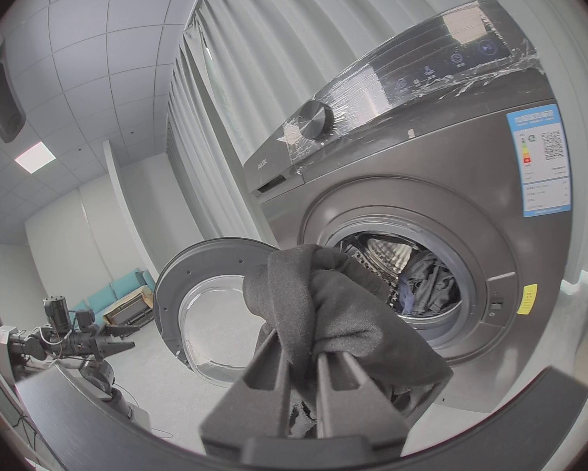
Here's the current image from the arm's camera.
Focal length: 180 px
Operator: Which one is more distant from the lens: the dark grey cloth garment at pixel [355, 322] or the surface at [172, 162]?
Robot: The surface at [172, 162].
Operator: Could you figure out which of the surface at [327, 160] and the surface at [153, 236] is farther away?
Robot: The surface at [153, 236].
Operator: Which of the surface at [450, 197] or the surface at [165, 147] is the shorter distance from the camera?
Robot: The surface at [450, 197].
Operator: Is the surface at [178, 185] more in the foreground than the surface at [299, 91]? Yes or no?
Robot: No.
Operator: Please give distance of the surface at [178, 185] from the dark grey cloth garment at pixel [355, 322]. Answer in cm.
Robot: 446 centimeters.
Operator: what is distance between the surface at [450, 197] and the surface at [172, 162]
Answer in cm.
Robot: 442 centimeters.
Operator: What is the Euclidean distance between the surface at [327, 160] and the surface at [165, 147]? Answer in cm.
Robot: 467 centimeters.
